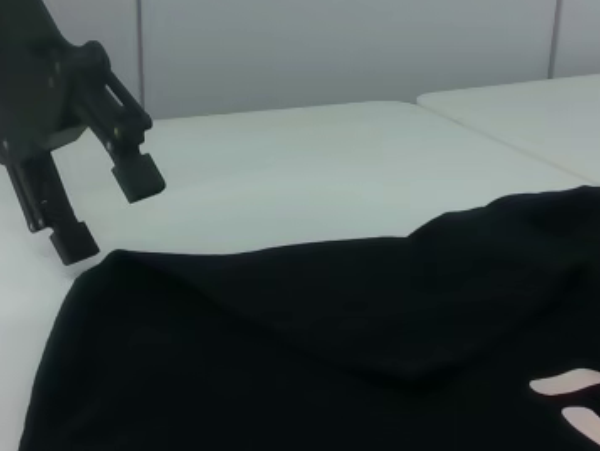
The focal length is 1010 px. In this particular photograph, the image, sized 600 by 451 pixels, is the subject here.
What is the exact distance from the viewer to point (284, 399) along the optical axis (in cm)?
40.4

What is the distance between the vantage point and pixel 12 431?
1.286ft

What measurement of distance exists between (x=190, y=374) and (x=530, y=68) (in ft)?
2.192

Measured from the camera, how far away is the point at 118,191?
2.115 feet

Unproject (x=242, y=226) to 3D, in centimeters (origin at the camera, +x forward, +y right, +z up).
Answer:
(59.1, -3.3, 0.0)

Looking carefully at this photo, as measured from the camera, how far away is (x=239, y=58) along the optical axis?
909 mm

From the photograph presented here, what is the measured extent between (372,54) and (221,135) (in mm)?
234

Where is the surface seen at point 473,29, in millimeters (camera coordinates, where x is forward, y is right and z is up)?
(960, 163, 184)

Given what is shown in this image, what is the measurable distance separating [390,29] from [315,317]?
525 mm

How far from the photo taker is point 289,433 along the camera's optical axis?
382 millimetres

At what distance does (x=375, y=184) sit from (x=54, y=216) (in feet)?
0.762

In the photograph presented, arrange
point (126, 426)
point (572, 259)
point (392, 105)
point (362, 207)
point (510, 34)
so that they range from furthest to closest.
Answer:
point (510, 34), point (392, 105), point (362, 207), point (572, 259), point (126, 426)

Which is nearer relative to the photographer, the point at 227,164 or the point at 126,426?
the point at 126,426

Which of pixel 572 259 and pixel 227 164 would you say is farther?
pixel 227 164

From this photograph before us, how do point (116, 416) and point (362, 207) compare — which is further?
point (362, 207)

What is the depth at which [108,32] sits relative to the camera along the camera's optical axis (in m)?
0.870

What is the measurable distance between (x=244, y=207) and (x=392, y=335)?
0.192 m

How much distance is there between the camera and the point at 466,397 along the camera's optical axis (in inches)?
16.13

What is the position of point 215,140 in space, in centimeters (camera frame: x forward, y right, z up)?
(75.6, -6.3, 6.3)

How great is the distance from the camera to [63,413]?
1.278 ft

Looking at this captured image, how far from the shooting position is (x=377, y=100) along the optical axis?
3.150 ft

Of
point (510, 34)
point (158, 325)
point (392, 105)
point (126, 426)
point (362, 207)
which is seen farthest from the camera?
point (510, 34)

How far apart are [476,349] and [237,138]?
355 mm
